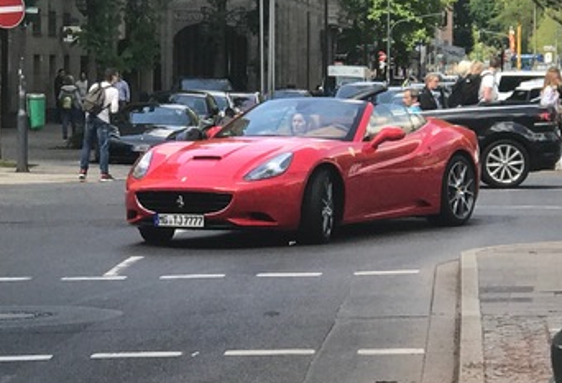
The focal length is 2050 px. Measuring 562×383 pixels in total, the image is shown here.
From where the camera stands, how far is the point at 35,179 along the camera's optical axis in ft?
107

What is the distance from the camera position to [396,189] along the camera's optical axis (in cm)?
2001

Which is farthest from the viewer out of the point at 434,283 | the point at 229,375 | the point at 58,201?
the point at 58,201

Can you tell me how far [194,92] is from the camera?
44147mm

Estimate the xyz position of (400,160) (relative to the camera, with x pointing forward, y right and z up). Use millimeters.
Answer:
(20032, 1161, 305)

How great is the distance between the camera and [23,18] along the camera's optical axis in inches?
1361

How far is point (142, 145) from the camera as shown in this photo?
122ft

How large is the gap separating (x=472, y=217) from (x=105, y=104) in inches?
455

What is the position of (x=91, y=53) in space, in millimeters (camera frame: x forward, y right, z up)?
(46434, -4319, 3142)

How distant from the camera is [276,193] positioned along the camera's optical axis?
721 inches

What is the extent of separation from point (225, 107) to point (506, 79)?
741 cm

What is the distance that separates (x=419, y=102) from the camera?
3718 centimetres

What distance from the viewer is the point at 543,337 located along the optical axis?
11.3m

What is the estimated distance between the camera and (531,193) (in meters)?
27.7

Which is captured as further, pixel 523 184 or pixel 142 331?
pixel 523 184

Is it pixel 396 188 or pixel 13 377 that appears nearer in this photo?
pixel 13 377

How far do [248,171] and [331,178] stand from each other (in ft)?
3.15

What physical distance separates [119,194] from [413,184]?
27.1 ft

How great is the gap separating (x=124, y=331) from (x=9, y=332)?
717mm

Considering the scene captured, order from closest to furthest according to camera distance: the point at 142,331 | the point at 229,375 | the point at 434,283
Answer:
the point at 229,375, the point at 142,331, the point at 434,283

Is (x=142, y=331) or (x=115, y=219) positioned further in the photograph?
(x=115, y=219)

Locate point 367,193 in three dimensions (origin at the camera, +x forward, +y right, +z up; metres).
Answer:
(19.48, 0.82, -0.02)

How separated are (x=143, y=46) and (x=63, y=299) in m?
35.2
